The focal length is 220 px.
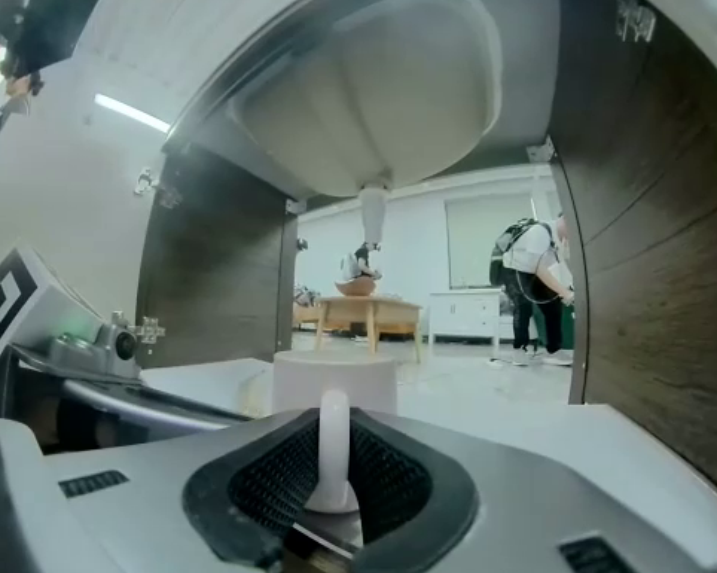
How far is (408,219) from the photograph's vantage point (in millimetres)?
4244

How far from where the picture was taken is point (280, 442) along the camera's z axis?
67 mm

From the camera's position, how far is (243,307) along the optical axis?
0.54m

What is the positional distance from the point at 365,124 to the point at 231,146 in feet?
1.24

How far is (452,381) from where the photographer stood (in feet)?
3.81

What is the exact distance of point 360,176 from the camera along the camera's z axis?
373 millimetres

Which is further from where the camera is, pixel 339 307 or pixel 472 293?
pixel 472 293

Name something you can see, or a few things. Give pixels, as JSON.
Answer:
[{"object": "sink basin", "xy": [377, 82]}]

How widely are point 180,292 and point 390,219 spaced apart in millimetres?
4338

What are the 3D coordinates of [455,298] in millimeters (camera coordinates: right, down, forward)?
(1421, 163, 3181)

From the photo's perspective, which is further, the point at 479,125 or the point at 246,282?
the point at 246,282

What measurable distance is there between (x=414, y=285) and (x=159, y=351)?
12.942 ft

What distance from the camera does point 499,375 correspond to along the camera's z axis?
50.16 inches

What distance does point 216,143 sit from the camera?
437mm

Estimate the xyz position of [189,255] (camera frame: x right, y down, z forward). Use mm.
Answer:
(-371, -75, 417)

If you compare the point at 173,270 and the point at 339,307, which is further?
the point at 339,307

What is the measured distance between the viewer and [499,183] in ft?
11.73

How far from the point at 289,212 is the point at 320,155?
1.256ft
